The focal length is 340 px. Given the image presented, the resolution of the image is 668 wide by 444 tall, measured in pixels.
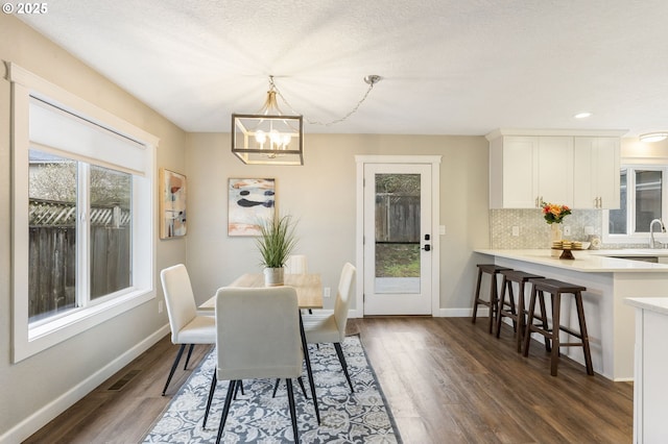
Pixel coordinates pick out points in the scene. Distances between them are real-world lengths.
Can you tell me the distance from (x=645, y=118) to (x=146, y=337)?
5.60 meters

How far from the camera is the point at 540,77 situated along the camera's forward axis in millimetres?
2602

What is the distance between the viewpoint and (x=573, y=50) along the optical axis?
7.17 feet

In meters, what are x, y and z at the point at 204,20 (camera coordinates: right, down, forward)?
(-0.72, -1.12, 1.86)

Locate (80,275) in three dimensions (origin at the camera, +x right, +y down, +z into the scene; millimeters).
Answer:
(-1949, 414, 2584)

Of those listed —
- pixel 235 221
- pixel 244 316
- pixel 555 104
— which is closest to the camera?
pixel 244 316

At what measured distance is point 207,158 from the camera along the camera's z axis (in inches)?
166

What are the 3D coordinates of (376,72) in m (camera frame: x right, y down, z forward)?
(0.32, -1.13, 2.52)

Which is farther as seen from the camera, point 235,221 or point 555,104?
point 235,221

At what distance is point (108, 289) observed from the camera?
9.57 feet

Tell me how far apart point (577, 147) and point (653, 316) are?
11.4 feet

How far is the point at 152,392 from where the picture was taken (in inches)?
94.7

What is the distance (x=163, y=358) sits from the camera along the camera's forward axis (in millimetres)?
3029

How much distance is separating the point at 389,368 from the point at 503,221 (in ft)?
8.56

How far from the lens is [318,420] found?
2.03 m

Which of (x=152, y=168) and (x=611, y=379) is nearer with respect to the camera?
(x=611, y=379)

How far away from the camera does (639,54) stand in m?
2.24

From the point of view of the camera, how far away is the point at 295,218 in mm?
4242

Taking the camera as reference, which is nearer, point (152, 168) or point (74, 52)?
point (74, 52)

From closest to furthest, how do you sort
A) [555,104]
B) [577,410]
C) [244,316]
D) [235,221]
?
[244,316] → [577,410] → [555,104] → [235,221]

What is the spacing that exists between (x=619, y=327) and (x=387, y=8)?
2.85 meters

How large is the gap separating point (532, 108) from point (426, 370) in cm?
269

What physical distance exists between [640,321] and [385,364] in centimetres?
187
